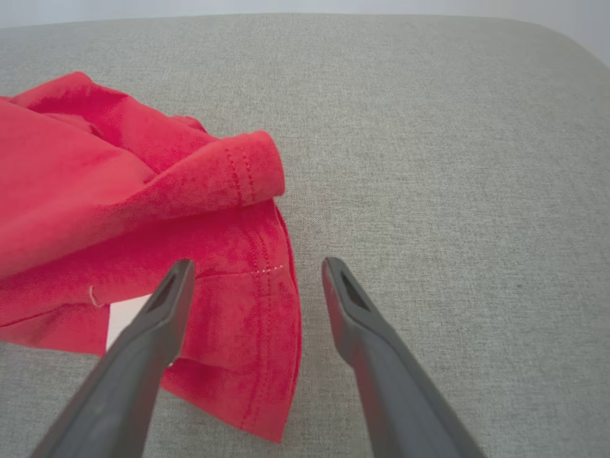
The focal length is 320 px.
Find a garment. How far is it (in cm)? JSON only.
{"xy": [37, 196], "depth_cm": 14.4}
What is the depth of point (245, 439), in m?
0.138
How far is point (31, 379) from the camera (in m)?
0.149
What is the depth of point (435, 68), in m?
0.264
